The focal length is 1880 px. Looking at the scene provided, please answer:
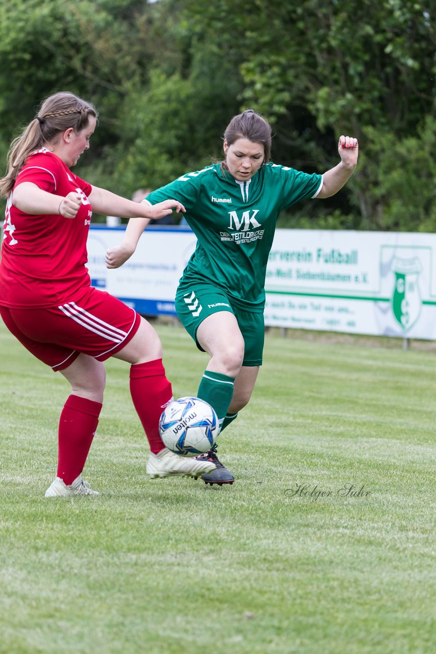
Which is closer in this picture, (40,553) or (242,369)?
(40,553)

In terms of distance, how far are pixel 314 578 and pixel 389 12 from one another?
32411mm

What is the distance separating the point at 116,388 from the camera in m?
19.3

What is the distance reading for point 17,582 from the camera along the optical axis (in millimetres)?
6637

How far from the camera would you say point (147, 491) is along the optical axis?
32.4 ft

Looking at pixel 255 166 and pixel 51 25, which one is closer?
pixel 255 166

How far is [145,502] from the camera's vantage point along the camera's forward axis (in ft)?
30.5

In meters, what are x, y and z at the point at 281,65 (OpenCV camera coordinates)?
(1.40, -5.78, 41.69)

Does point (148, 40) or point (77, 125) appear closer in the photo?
point (77, 125)

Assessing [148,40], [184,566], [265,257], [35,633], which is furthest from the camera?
[148,40]

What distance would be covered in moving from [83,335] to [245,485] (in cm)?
176

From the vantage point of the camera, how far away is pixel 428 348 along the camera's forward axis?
29.1 m

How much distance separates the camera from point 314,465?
11617 mm

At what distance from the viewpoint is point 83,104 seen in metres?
9.20

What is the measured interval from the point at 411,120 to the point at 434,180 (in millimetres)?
7139

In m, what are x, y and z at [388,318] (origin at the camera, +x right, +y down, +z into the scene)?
(2.50, -0.12, 27.67)

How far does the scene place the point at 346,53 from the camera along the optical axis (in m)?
39.7

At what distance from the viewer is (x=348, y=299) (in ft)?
93.4

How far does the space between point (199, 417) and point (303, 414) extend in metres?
7.18

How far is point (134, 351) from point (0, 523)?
135 cm

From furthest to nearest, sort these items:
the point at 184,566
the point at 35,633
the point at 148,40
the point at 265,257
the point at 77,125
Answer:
the point at 148,40 → the point at 265,257 → the point at 77,125 → the point at 184,566 → the point at 35,633

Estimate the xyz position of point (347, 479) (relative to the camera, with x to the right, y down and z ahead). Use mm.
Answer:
(749, 876, 10859)

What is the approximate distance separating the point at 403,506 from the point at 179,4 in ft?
163
